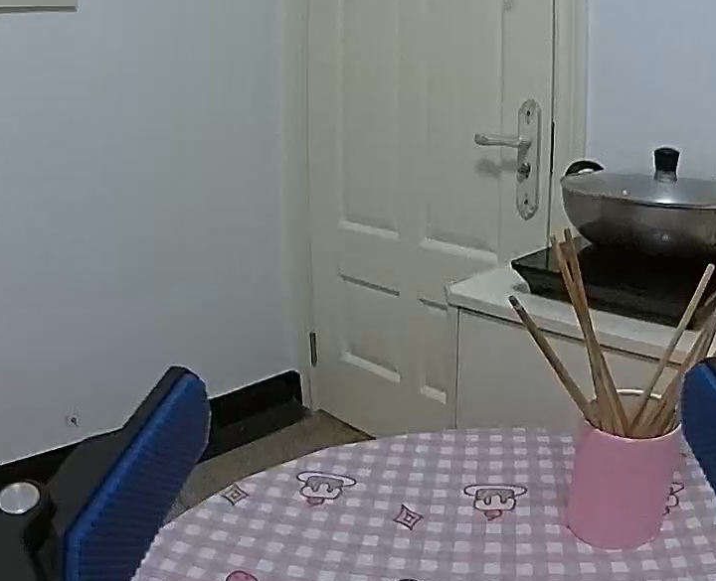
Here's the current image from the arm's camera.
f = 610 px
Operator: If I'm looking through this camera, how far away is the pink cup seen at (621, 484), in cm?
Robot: Somewhere near 40.5 cm.
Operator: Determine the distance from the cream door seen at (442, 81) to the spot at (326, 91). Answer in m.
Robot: Roughly 0.425 m in a straight line.
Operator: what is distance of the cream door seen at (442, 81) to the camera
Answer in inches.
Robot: It's about 54.0 in away.
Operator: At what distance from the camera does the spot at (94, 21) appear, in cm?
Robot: It's 137.8 cm away.
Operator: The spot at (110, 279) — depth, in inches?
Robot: Approximately 62.6 in.
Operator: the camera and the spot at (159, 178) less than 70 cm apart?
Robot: no
